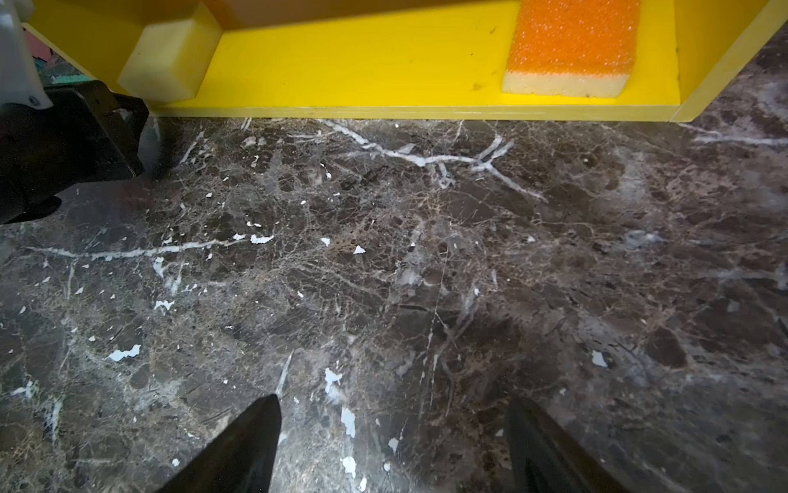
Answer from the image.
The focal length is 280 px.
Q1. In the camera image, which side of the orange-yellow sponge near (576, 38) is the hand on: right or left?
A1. left

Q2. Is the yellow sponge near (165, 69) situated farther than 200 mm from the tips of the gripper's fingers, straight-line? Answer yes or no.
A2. yes

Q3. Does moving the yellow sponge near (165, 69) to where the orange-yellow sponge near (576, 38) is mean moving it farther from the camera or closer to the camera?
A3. closer

